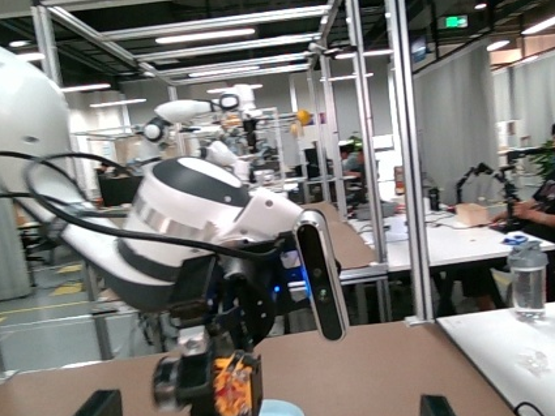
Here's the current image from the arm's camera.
Q: Is it the case that the spot at (431,404) is closer to the camera than the spot at (410,360)? True or false?
A: True
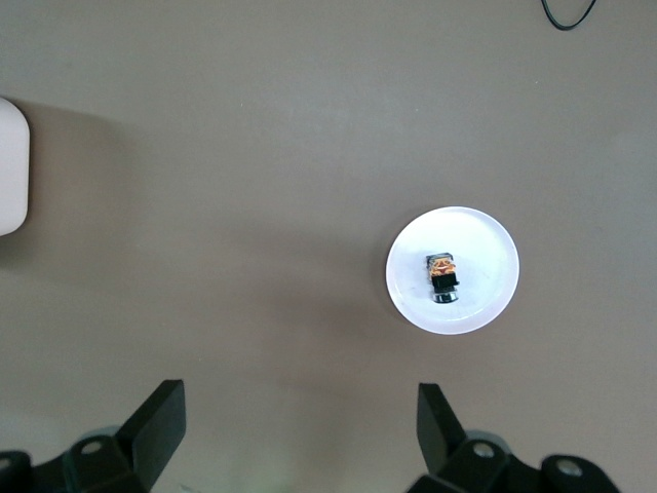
Q: Is it the case that the spot at (187,28) is closer to the camera than the spot at (78,413)? True or false?
A: True
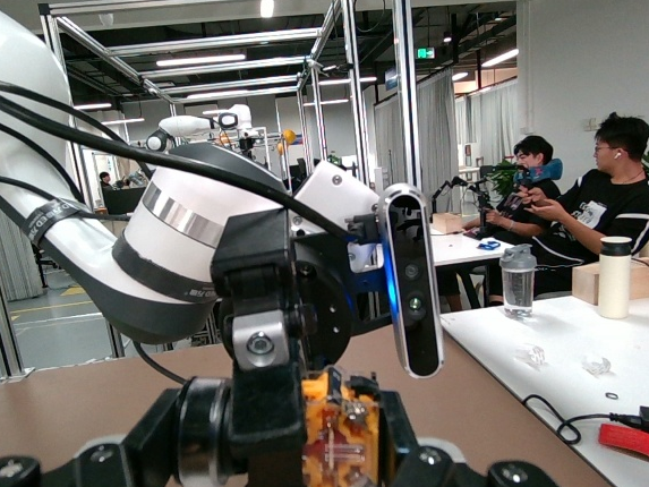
Q: Is it the case that the spot at (189,364) is closer to the camera than the spot at (634,412)? True or false?
A: False
